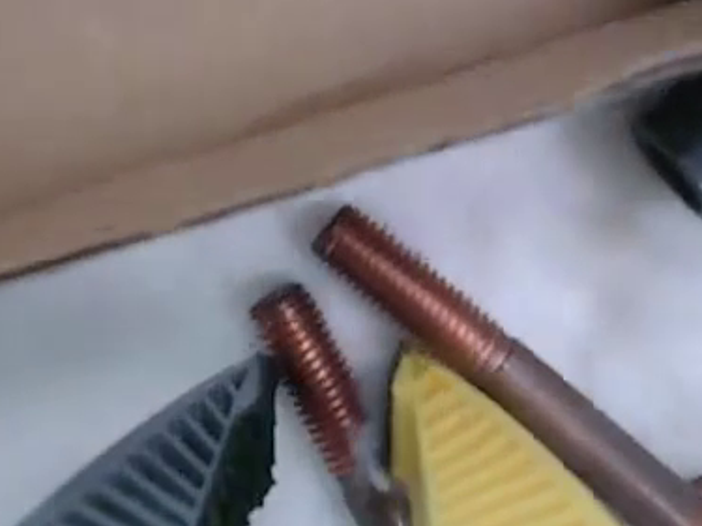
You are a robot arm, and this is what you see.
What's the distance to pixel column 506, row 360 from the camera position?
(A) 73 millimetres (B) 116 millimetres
(B)
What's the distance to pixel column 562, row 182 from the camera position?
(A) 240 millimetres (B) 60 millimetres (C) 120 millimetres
(C)
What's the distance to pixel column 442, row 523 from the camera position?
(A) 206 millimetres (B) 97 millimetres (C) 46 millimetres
(B)
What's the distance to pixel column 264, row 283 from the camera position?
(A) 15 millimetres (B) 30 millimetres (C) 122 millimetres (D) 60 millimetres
(C)
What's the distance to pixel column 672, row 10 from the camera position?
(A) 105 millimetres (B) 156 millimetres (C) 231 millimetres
(A)
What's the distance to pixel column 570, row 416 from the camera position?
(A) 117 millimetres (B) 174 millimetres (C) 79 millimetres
(A)
